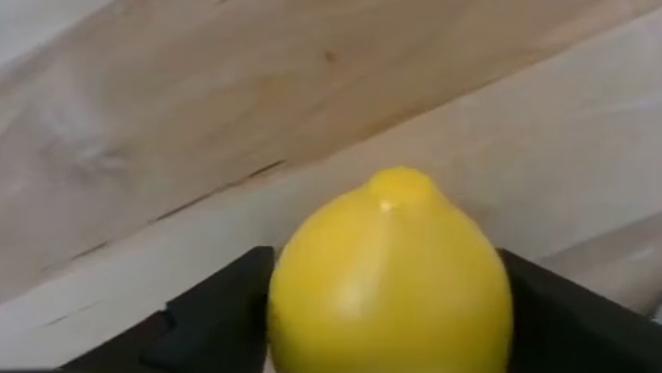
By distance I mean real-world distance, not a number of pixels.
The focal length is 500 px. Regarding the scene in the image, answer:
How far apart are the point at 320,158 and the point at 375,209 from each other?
27mm

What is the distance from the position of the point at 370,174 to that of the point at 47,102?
6.4cm

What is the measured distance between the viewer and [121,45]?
90 mm

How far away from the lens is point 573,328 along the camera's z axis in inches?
2.84

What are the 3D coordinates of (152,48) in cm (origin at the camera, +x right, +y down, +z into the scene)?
(-3.2, -2.5, 9.0)

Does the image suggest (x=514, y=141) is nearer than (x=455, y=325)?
No

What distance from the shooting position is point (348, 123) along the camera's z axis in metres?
0.10

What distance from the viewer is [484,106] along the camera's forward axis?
0.10 m

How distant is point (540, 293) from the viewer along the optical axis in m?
0.08

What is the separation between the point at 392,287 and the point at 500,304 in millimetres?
20

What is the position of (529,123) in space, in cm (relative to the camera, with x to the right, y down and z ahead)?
(3.9, -1.2, 9.8)

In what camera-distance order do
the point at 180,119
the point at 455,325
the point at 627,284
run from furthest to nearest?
the point at 627,284 → the point at 180,119 → the point at 455,325

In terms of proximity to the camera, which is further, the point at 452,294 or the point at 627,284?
the point at 627,284

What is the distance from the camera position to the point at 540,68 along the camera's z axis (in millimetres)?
93

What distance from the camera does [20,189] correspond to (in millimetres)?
103

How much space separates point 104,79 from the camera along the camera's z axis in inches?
3.65

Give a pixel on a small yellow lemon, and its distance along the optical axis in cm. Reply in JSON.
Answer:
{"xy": [389, 308], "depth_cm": 7.4}
